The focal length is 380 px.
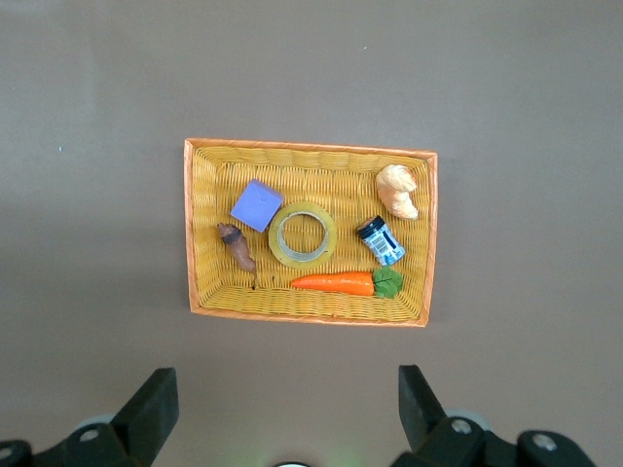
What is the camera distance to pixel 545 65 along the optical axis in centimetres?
61.6

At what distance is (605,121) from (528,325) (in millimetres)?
374

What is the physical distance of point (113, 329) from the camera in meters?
0.69

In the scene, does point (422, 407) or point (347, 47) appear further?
point (347, 47)

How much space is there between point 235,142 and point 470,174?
1.302 feet

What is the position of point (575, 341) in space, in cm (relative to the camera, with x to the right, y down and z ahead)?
(48.1, 19.6, 68.4)

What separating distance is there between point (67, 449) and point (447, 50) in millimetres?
692

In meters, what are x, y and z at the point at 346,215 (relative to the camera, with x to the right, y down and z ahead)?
(0.056, -0.034, 0.655)

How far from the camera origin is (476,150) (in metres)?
0.64

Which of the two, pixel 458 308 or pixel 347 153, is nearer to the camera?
pixel 347 153

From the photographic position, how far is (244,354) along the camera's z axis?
693 mm

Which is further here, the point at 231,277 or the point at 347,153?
the point at 231,277

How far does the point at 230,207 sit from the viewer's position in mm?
651

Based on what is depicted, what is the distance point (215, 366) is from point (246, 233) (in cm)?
25.9

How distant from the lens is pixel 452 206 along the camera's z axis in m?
0.65

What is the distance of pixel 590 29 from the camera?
1.994ft

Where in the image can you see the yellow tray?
(195, 234)

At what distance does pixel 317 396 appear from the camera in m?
0.70
